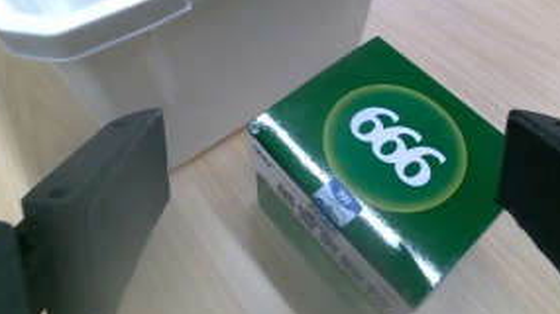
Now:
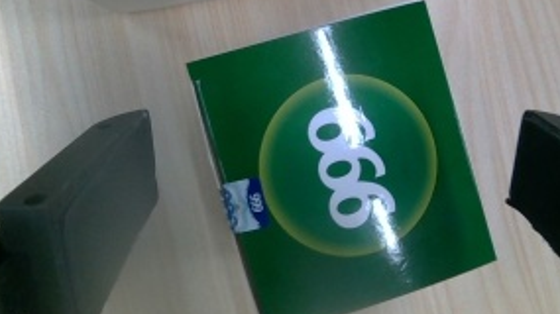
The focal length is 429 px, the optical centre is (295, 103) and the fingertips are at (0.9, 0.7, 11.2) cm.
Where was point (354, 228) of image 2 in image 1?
[424, 184]
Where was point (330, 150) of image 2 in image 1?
[375, 138]
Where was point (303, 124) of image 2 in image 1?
[347, 128]
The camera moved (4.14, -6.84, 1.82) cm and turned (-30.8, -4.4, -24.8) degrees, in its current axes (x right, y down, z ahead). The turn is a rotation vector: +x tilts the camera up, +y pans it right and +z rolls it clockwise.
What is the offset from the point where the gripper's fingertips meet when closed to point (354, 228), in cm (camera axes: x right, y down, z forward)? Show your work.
Match in image 1: (424, 184)
Lens distortion: small
With the camera's turn undone = (424, 184) rotated by (30.8, 4.4, 24.8) degrees = (465, 11)
Parallax in y = 11 - 228 = -217 px
Pixels from centre = 11 - 103 = -92 px
Depth = (focal length * move down - pixels from centre * move ahead) / parallax = (429 * (-6.84) - (-92) * 1.82) / (-217) = (-2934.36 - (-167.44)) / (-217) = -2766.92 / (-217) = 12.8 cm
Right of the camera = (x - centre x) * depth / focal length = (354 - 295) * 12.8 / 429 = 1.8 cm
Down from the camera = (y - centre y) * depth / focal length = (228 - 103) * 12.8 / 429 = 3.7 cm
From the fingertips = (right, down, depth) - fingertips = (1.8, 3.7, 12.8) - (0.9, 0.7, 11.2) = (0.9, 3.0, 1.6) cm
Between the fingers? no
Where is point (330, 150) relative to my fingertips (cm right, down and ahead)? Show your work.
Match in image 1: (375, 138)
Lens distortion: small
With the camera's turn undone = (375, 138) rotated by (30.8, 4.4, 24.8) degrees = (447, -57)
Parallax in y = -57 - 150 = -207 px
Pixels from centre = -57 - 103 = -160 px
Depth = (focal length * move down - pixels from centre * move ahead) / parallax = (429 * (-6.84) - (-160) * 1.82) / (-207) = (-2934.36 - (-291.2)) / (-207) = -2643.16 / (-207) = 12.8 cm
Right of the camera = (x - centre x) * depth / focal length = (330 - 295) * 12.8 / 429 = 1.0 cm
Down from the camera = (y - centre y) * depth / focal length = (150 - 103) * 12.8 / 429 = 1.4 cm
From the fingertips = (right, down, depth) - fingertips = (1.0, 1.4, 12.8) - (0.9, 0.7, 11.2) = (0.1, 0.7, 1.6) cm
Between the fingers? maybe
